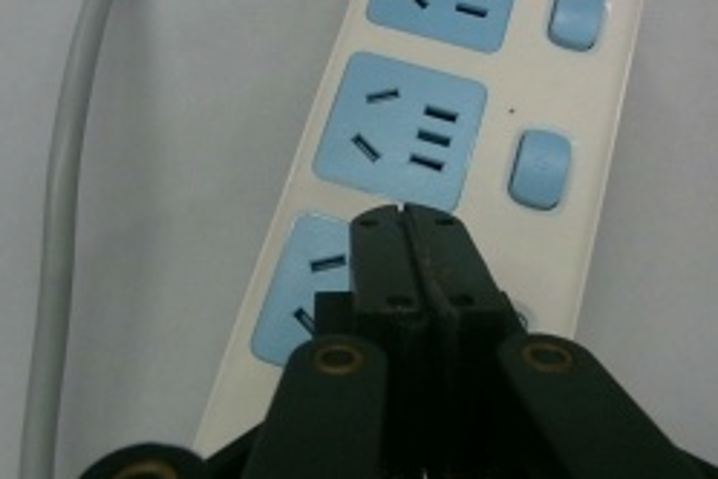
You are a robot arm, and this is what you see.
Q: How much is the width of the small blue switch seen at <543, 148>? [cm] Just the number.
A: 1.2
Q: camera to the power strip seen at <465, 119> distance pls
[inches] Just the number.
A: 5.8
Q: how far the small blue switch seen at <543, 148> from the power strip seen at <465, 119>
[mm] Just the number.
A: 19
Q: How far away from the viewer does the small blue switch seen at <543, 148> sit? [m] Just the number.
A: 0.145
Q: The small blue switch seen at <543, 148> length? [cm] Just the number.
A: 1.7
